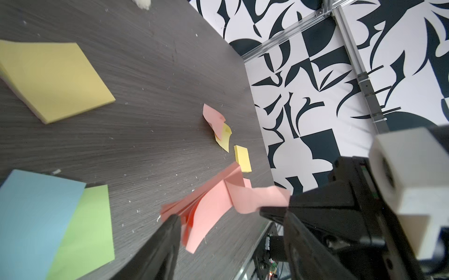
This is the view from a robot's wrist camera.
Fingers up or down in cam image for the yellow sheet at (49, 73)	up
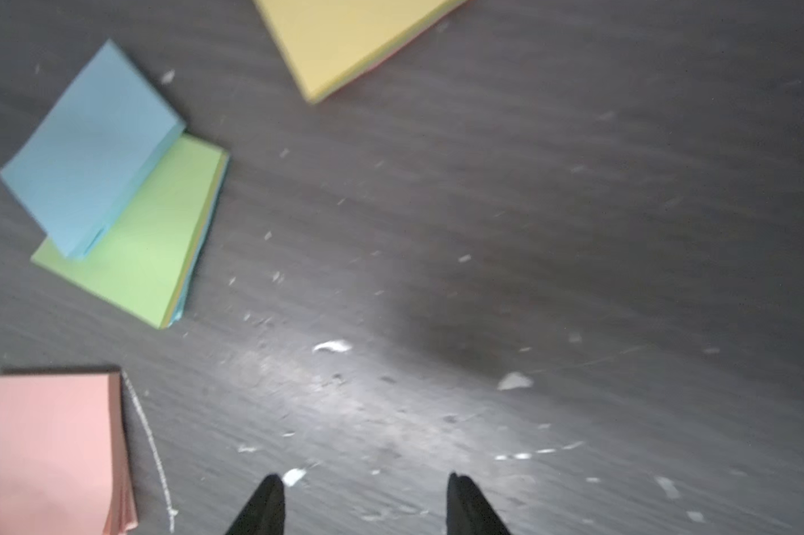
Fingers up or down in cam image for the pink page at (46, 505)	down
